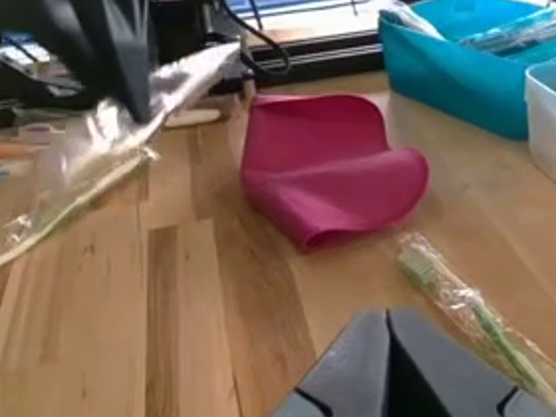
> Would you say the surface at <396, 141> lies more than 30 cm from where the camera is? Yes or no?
Yes
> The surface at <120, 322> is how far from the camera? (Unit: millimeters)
370 mm
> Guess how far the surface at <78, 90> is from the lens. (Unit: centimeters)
61.7 cm
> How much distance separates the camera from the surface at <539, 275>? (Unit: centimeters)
36.0 cm
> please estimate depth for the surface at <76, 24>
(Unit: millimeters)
286 mm
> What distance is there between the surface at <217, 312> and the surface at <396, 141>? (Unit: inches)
9.0 in
